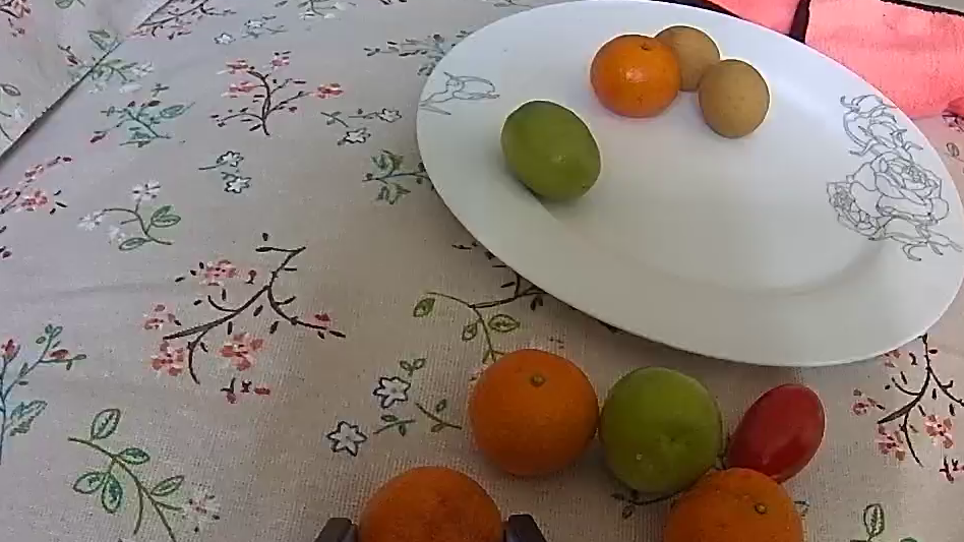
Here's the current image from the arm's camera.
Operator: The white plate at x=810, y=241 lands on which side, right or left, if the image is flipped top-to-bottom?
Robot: Right.
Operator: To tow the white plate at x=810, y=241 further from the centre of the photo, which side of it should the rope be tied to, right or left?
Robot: Right.
